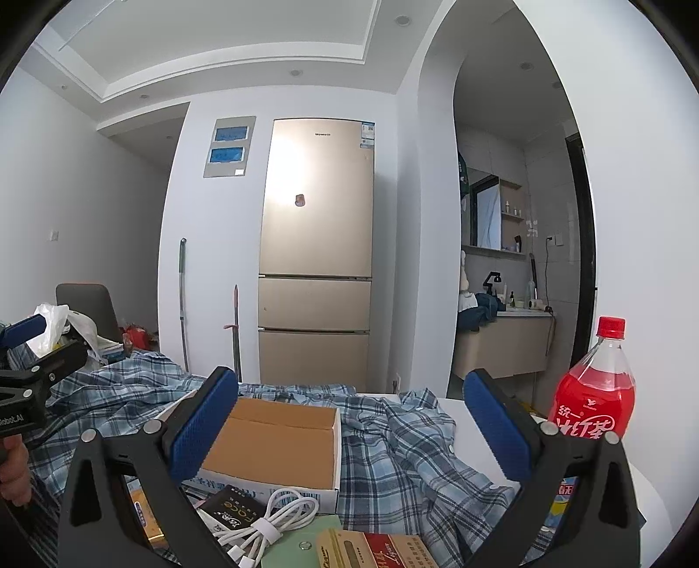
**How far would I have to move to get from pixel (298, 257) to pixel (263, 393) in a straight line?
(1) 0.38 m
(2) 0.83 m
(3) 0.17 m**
2

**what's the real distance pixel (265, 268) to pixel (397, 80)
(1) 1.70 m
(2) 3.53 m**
1

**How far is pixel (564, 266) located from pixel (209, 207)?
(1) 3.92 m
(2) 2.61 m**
2

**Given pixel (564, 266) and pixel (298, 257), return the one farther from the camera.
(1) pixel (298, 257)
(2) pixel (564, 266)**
2

